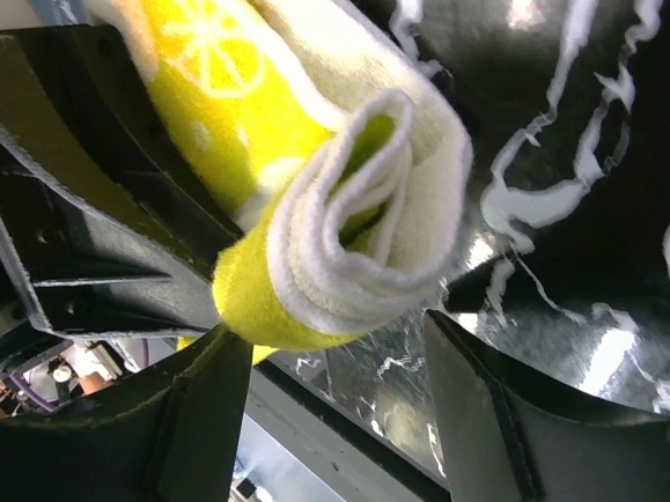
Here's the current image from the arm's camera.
Seen from the camera, the spot at column 340, row 100 lies at a depth of 4 inches.
Comparing the spot at column 14, row 156 and the spot at column 232, row 351, the more distant object is the spot at column 14, row 156.
Along the camera's viewing axis, the spot at column 539, row 163 is 4 inches out.
From the spot at column 14, row 156 to the spot at column 377, row 344 it is 6 inches.
The spot at column 120, row 385 and the spot at column 539, row 163 sit about 4 inches from each other.
In this photo, of the spot at column 120, row 385 and the spot at column 377, row 344, the more distant one is the spot at column 377, row 344.
The straight-line distance between the spot at column 340, row 100 and the spot at column 232, row 351 is 3 inches.
The depth of the spot at column 288, row 307 is 4 inches.
